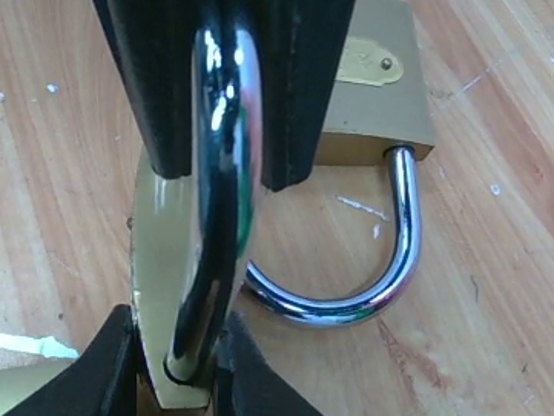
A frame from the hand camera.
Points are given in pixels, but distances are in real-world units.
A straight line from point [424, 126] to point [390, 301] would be 5 cm long.
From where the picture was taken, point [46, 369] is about 14 cm away.
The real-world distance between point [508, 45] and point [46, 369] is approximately 17 cm.
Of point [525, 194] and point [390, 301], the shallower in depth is point [390, 301].
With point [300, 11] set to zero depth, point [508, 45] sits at 15 cm.
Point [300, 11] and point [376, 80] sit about 12 cm from each other.
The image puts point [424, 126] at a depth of 18 cm.
